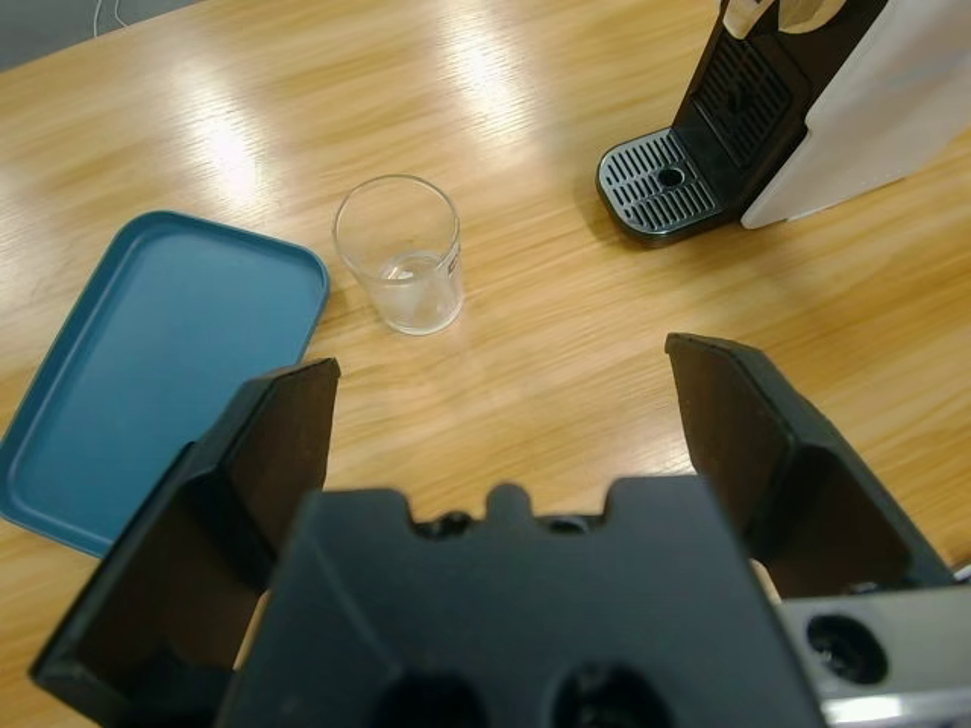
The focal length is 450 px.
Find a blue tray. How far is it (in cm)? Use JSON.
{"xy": [193, 307], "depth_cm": 33.2}
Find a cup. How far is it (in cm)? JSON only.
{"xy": [396, 223], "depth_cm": 32.1}
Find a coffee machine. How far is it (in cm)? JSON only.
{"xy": [817, 102], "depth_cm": 23.4}
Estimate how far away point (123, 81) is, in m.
0.39
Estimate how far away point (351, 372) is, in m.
0.32
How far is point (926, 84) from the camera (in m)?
0.24
